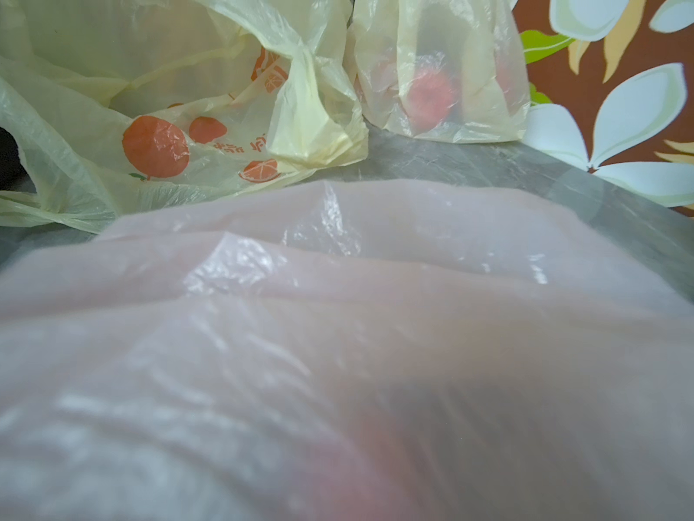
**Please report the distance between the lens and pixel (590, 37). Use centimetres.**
About 32.3 cm.

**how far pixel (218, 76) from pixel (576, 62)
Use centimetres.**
About 42.7 cm.

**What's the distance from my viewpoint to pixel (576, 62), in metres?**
About 0.340 m.

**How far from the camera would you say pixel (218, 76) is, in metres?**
About 0.361 m.

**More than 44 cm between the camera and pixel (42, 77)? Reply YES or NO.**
NO.

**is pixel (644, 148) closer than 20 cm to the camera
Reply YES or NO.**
NO.

